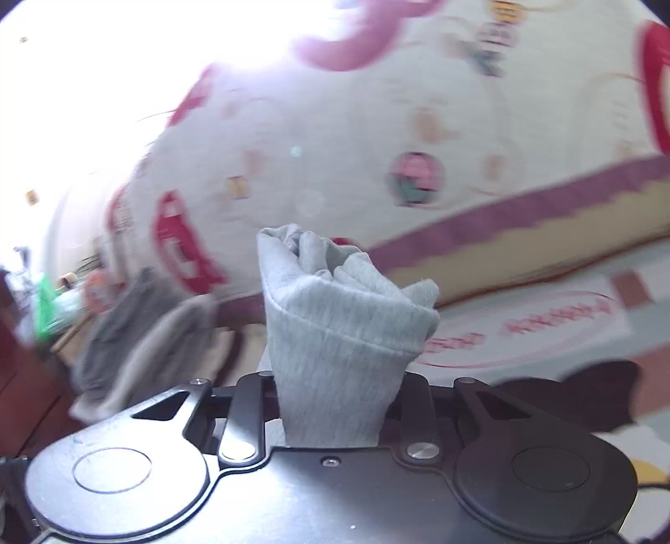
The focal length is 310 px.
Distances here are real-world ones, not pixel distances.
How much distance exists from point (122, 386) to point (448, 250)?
505mm

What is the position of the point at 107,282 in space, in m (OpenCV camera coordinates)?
(-0.672, -0.033, 0.777)

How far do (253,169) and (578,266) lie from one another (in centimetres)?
50.5

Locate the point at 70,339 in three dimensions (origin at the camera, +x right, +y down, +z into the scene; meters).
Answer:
(-0.829, 0.147, 0.740)

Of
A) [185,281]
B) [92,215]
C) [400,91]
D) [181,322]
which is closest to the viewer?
[400,91]

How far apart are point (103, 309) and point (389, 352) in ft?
3.294

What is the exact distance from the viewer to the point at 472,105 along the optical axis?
0.302 meters

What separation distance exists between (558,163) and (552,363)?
9.67 inches

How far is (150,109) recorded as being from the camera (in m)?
1.218

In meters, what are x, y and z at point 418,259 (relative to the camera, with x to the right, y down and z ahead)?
(0.133, -0.051, 0.460)

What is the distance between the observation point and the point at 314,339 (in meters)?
0.085

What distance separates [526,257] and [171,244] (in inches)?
27.50

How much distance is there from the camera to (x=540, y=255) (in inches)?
14.71

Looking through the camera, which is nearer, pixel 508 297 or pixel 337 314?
pixel 337 314

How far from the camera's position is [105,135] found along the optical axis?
1.115 metres

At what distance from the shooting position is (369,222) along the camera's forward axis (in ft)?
1.495

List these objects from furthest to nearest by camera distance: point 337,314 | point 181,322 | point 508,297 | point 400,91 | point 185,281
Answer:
point 185,281 > point 181,322 > point 508,297 > point 400,91 > point 337,314

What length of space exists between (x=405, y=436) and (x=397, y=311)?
0.030m

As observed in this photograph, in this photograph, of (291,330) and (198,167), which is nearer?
(291,330)

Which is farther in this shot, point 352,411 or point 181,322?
point 181,322

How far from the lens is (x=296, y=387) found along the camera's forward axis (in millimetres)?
87

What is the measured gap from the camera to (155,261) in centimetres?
71.9

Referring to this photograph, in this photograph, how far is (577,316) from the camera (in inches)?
10.93
